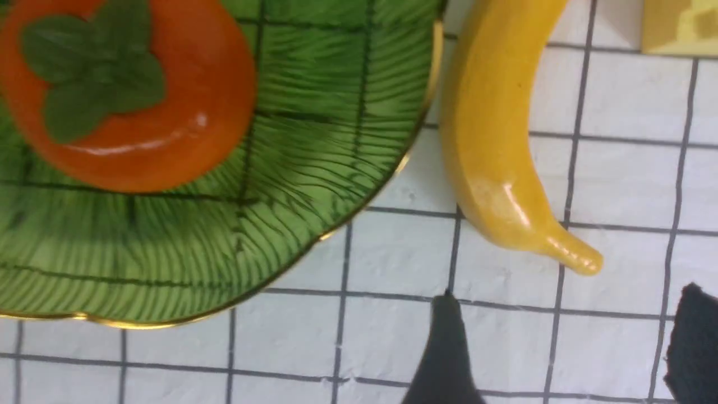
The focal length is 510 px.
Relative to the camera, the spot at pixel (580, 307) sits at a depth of 0.23 m.
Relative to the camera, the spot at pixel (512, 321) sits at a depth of 0.23 m.
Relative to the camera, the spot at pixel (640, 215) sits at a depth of 0.23 m.
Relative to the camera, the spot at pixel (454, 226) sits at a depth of 0.23 m.
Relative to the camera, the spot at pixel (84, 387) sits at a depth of 0.24 m.
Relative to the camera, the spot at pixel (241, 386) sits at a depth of 0.24 m.
